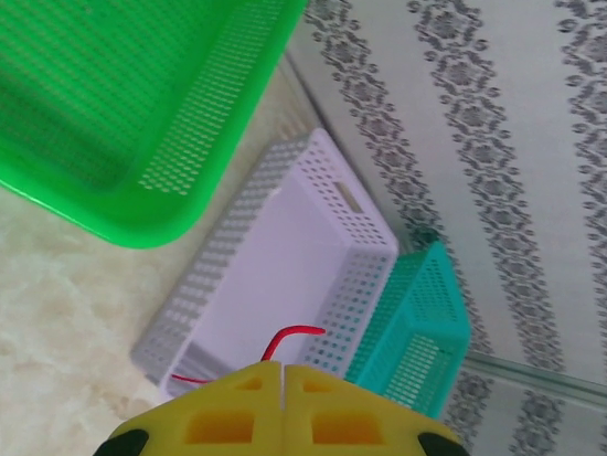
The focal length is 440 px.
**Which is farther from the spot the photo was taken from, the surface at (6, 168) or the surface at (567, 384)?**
surface at (567, 384)

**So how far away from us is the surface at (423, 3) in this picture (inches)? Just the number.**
18.2

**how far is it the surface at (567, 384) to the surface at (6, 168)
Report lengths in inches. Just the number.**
39.1

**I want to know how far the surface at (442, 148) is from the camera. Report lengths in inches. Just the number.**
23.5

